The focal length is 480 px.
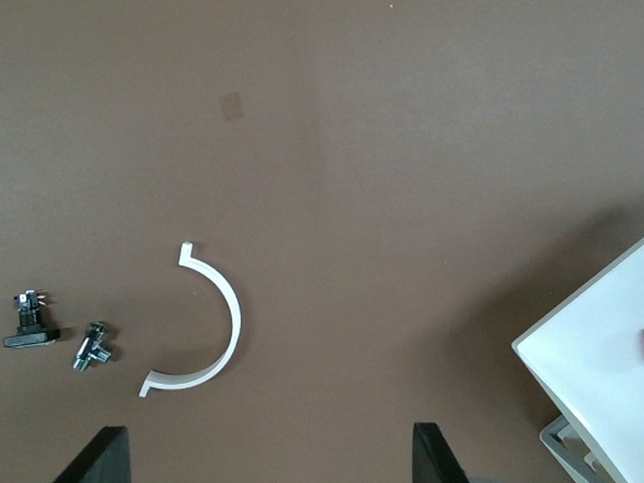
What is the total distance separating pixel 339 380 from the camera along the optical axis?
59.8 cm

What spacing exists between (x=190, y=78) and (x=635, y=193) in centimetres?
54.9

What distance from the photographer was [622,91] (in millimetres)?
582

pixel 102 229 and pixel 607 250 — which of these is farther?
pixel 607 250

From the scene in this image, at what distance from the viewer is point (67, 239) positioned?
0.553m

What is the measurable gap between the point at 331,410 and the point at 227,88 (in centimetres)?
40.9

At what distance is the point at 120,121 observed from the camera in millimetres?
542

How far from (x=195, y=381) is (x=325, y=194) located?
27.4 cm

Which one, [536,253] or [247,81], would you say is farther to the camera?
[536,253]

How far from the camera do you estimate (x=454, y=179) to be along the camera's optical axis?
0.579 m

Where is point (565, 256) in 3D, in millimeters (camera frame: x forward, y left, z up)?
(601, -299, -19)

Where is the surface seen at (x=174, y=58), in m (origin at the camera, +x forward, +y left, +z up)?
(0.539, 0.167, 0.205)

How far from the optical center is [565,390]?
46.5 centimetres

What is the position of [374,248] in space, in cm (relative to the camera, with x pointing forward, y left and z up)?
(58.2, -6.2, -0.9)

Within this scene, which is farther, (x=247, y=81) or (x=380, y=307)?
(x=380, y=307)

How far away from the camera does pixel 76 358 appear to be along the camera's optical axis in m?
0.558

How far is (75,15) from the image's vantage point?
1.724ft

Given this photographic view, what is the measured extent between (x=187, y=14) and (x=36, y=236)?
31.0cm

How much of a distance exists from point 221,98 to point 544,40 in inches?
14.89

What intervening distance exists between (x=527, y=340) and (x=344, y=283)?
0.215m

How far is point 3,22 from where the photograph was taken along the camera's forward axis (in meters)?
0.520
